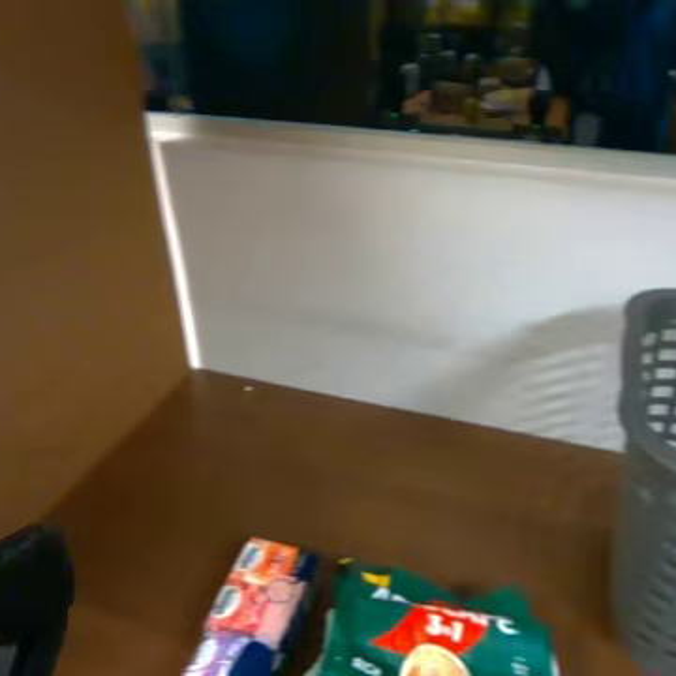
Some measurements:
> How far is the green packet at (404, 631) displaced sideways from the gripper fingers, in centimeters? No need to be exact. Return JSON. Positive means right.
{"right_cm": 1}
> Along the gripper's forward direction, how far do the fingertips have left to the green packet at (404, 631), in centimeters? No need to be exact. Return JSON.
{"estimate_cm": 27}
